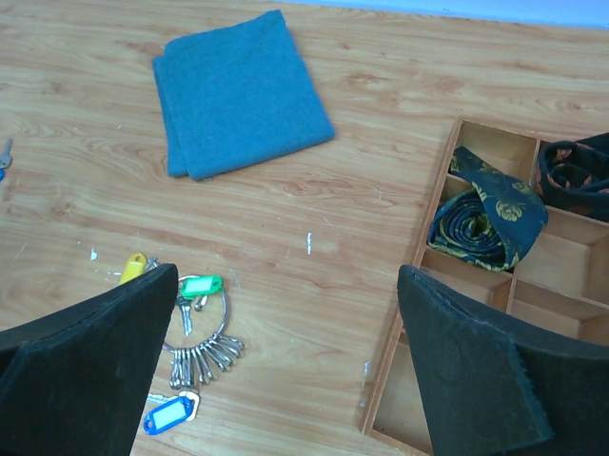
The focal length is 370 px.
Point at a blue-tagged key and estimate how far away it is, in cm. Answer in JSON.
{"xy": [174, 412], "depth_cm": 34.8}
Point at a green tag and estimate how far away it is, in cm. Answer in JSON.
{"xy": [202, 285], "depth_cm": 39.2}
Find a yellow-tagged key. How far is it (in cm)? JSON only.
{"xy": [136, 263], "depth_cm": 41.8}
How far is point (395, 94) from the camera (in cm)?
50.3
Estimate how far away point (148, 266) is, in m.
0.42
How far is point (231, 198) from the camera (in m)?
0.45
